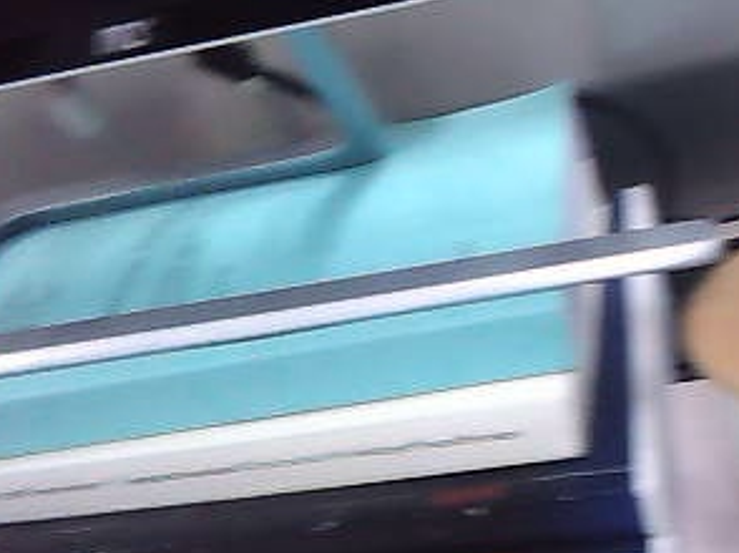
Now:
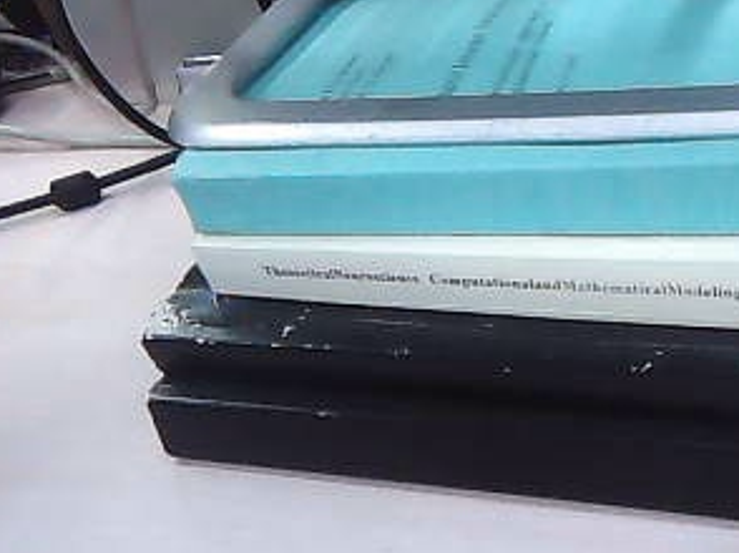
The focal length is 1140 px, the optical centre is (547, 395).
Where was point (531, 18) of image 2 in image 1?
[184, 239]
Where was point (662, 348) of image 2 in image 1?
[336, 507]
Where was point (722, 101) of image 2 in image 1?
[353, 291]
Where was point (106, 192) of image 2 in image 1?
out of view
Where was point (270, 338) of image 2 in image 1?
out of view
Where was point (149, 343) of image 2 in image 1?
out of view
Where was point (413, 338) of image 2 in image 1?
[106, 540]
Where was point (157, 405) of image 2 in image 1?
out of view
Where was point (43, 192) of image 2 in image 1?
out of view
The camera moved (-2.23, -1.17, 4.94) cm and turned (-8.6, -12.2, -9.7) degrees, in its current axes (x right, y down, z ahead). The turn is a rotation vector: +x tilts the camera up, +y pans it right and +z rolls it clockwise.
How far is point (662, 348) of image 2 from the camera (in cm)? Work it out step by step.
In image 1: (336, 507)
Lens distortion: small
Corrected for the turn = (336, 507) rotated by (8.6, 12.2, 9.7) degrees = (579, 319)
Parallax in x = 579 − 662 = -83 px
Pixels from centre = 579 − 547 = 32 px
Depth = (focal length × move right − pixels from centre × move ahead) / parallax = (1140 × (-2.23) − 32 × 4.94) / (-83) = (-2542.2 − 158.08) / (-83) = -2700.28 / (-83) = 32.5 cm
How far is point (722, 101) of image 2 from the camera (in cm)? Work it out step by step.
In image 1: (353, 291)
Lens distortion: small
Corrected for the turn = (353, 291) rotated by (8.6, 12.2, 9.7) degrees = (630, 106)
Parallax in x = 630 − 722 = -92 px
Pixels from centre = 630 − 547 = 83 px
Depth = (focal length × move right − pixels from centre × move ahead) / parallax = (1140 × (-2.23) − 83 × 4.94) / (-92) = (-2542.2 − 410.02) / (-92) = -2952.22 / (-92) = 32.1 cm
